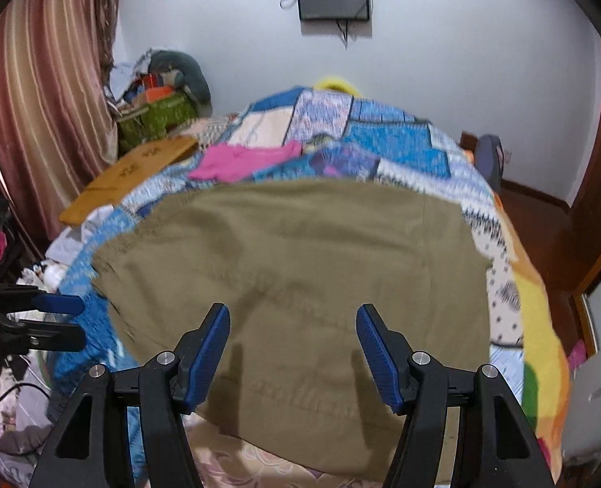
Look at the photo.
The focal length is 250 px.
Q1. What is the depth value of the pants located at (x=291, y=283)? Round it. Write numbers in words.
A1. eighteen centimetres

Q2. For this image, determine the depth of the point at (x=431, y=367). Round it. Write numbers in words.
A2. seven centimetres

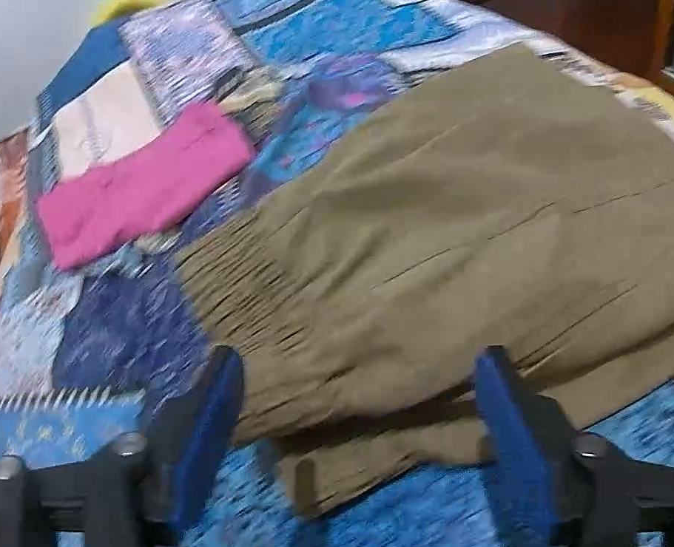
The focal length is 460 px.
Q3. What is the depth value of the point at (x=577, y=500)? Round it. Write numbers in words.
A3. six centimetres

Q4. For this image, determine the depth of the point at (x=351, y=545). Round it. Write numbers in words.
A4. fifteen centimetres

